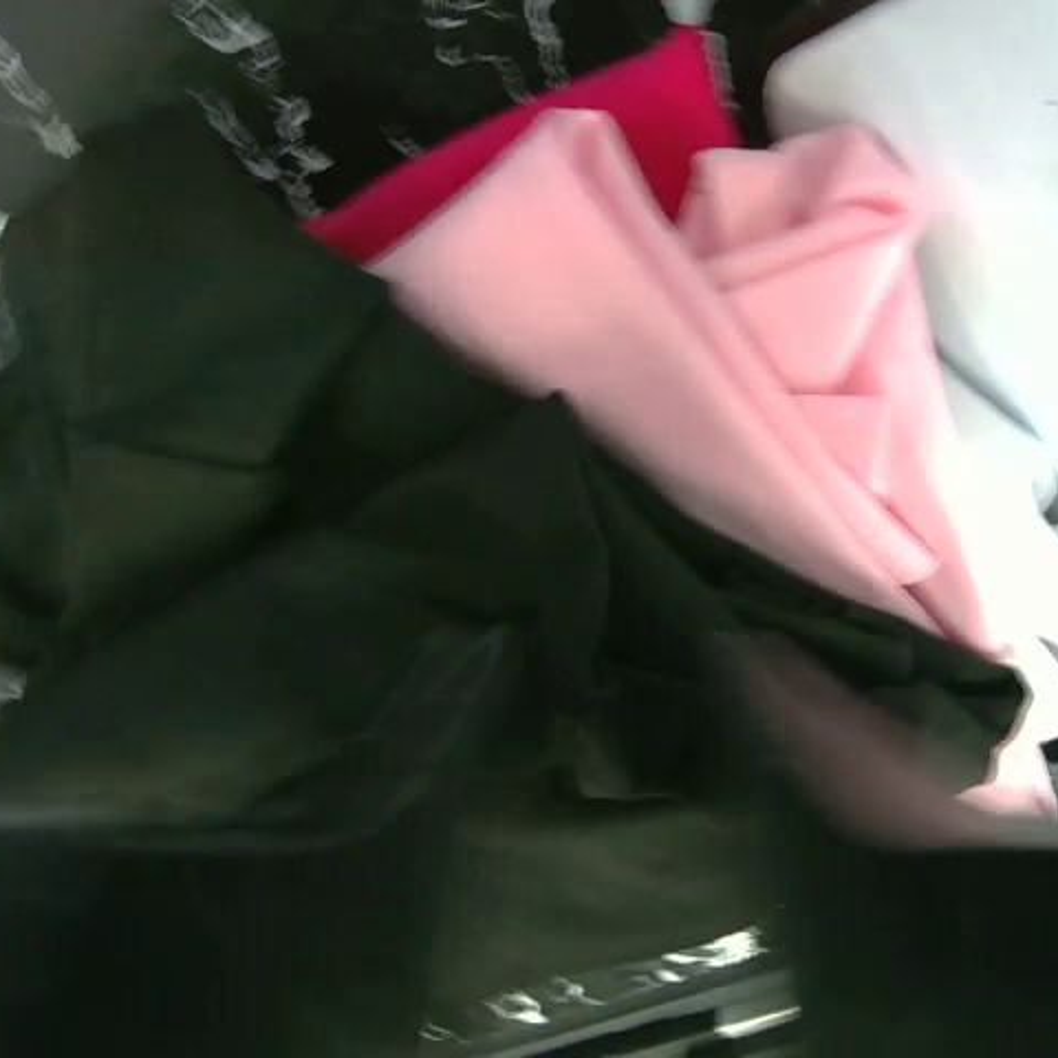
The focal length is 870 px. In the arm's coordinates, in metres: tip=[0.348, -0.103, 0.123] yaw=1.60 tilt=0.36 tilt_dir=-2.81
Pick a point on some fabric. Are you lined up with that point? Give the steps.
Fabric: at (675, 71)
Going straight down, the gripper lands at: (610, 634)
Offset right in the image ≈ 0.007 m
Offset up in the image ≈ 0.087 m
Image right, in the arm's axes = (cos(yaw), sin(yaw)) = (cos(1.60), sin(1.60)) = (-0.029, 1.000)
Image up, in the arm's axes = (-sin(yaw), cos(yaw)) = (-1.000, -0.029)
Move = offset right * image right + offset up * image up = 0.007 * (-0.029, 1.000) + 0.087 * (-1.000, -0.029) = (-0.087, 0.004) m
Goal = tip + move = (0.348, -0.103) + (-0.087, 0.004) = (0.261, -0.099) m
Length of the move = sqrt((-0.087)^2 + 0.004^2) = 0.087 m
Lined up (within 0.02 m)? 0.087 >= 0.02, so no
